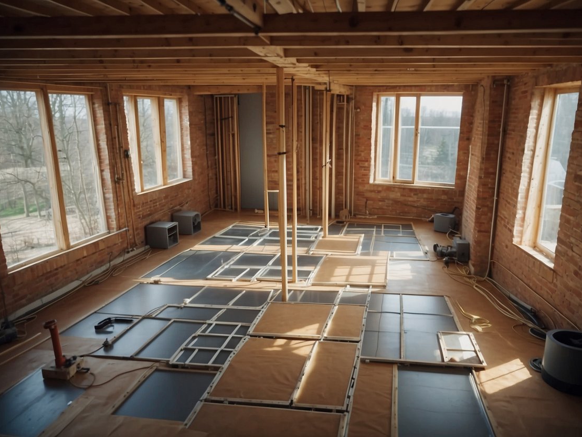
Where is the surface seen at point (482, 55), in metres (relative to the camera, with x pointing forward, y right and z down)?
(3.83, 1.72, -1.46)

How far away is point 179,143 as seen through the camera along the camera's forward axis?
10.0m

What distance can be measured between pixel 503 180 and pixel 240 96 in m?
6.72

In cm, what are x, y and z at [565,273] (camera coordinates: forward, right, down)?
(458, 297, 60)

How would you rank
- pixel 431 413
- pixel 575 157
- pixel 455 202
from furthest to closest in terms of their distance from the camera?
pixel 455 202 → pixel 575 157 → pixel 431 413

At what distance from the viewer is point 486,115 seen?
6.58 m

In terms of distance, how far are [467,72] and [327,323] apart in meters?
3.70

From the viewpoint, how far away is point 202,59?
4.68 metres

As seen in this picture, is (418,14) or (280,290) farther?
(280,290)

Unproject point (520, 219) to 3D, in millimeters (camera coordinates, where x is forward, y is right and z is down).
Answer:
(5771, 3123, 11)

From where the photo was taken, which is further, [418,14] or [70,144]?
[70,144]

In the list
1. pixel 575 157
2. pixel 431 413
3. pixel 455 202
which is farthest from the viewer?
pixel 455 202

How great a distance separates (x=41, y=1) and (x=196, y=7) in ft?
3.15

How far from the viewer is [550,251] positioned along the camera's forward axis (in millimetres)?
5308

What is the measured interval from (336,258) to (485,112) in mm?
3390

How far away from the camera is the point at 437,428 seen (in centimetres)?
339

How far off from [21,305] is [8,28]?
3.74m

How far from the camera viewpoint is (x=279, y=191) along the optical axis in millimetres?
5489

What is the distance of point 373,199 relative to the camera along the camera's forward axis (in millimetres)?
10444

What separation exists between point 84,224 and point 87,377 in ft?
11.3

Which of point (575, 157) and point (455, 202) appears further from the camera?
point (455, 202)

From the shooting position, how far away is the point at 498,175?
6466 millimetres

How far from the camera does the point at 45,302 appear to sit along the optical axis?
5900 mm
